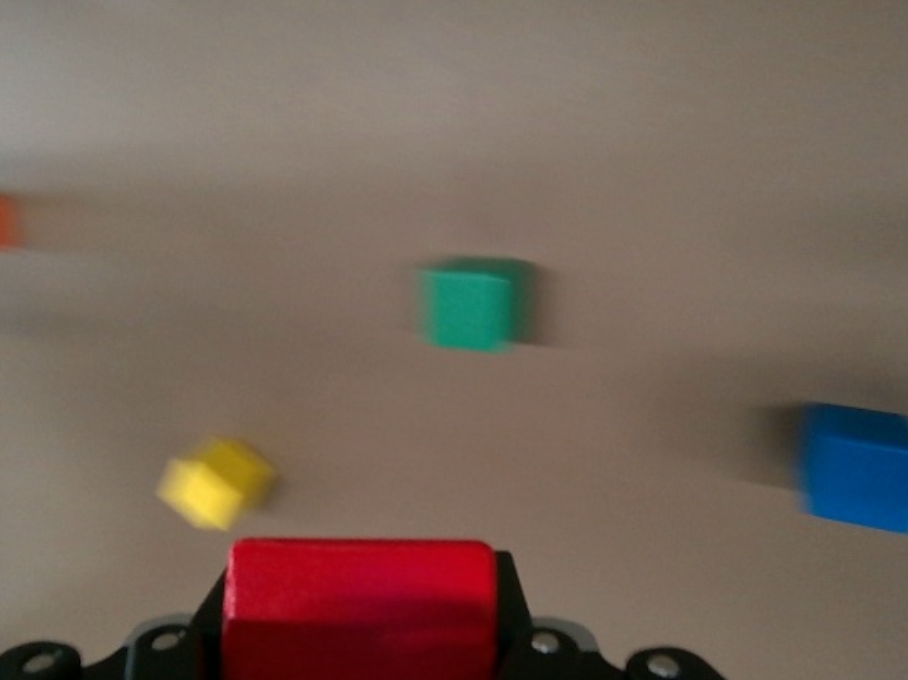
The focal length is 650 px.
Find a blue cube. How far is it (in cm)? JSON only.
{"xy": [868, 468], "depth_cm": 34.0}
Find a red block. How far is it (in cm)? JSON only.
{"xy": [359, 615], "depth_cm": 11.8}
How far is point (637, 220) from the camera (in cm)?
39.5
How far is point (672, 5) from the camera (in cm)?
35.4
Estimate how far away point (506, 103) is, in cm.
40.9
